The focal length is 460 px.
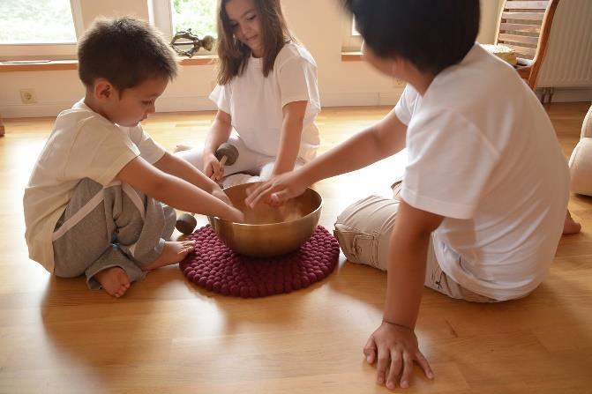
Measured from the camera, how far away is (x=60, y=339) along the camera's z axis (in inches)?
33.6

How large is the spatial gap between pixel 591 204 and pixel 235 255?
3.53 ft

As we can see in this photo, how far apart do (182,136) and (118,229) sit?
1.20 m

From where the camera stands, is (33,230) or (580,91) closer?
(33,230)

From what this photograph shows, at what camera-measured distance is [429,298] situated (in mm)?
953

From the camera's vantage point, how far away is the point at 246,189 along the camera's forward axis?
1212 mm

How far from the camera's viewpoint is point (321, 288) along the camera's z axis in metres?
1.00

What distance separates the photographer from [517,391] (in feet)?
2.39

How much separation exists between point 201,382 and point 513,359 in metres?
0.53

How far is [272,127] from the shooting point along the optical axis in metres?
1.52

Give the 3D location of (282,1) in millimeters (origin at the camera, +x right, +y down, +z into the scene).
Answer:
(-74, -1092, 2566)

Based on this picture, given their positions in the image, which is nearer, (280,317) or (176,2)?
(280,317)

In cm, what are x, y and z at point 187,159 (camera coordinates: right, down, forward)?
(-36, -12, 153)

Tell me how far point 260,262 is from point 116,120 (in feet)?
1.45

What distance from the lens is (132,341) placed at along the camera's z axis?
845mm

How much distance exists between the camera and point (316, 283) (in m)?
1.02

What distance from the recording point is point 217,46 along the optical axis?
4.75 feet

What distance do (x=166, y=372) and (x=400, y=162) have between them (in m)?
1.23

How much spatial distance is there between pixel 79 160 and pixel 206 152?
58 cm

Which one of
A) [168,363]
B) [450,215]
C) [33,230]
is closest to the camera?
[450,215]

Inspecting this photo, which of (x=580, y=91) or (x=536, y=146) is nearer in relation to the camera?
(x=536, y=146)

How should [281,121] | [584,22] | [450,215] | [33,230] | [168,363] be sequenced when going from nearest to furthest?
[450,215] → [168,363] → [33,230] → [281,121] → [584,22]

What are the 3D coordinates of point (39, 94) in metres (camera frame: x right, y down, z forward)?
(-1.44, -0.57, 2.58)
